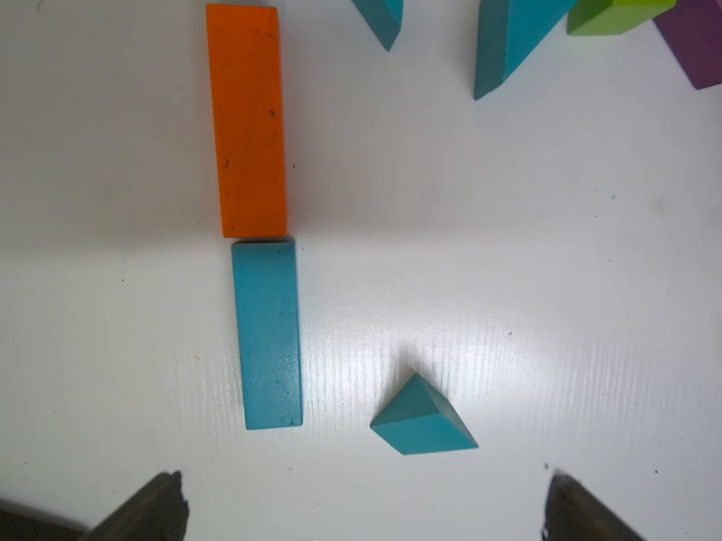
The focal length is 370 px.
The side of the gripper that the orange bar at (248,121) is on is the left.
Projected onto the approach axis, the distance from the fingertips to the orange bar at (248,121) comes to 0.110 metres.
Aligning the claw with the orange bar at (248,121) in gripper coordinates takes 0.050 metres to the left and 0.075 metres up.
